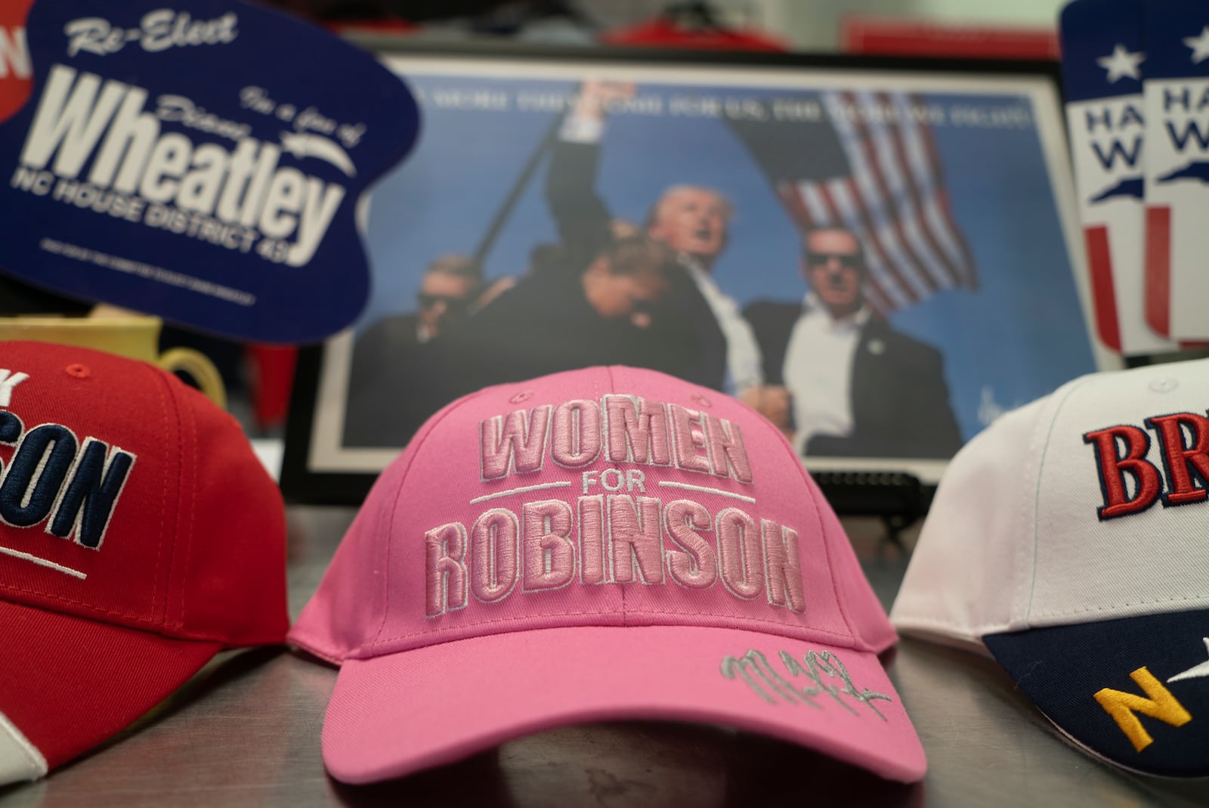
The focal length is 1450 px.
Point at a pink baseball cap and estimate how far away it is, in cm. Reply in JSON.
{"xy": [598, 584], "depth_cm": 46.1}
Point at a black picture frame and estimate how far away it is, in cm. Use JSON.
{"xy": [813, 68], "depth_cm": 75.7}
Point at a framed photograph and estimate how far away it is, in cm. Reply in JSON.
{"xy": [711, 247], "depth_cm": 70.4}
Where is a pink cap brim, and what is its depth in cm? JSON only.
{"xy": [608, 688], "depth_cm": 41.9}
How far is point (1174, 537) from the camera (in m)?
0.477
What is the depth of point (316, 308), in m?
0.640
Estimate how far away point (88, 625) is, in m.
0.464
